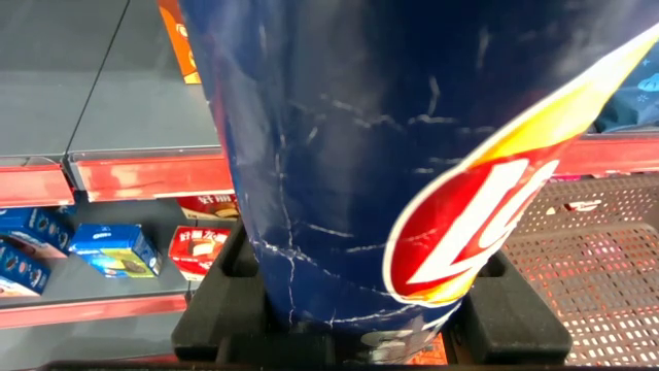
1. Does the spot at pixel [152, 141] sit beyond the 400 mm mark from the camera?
No
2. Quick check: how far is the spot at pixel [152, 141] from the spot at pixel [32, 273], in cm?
47.0
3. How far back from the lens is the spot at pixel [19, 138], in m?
0.306
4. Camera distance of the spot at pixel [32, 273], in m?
0.573
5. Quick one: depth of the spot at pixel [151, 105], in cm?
33.8
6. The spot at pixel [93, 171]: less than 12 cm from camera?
No
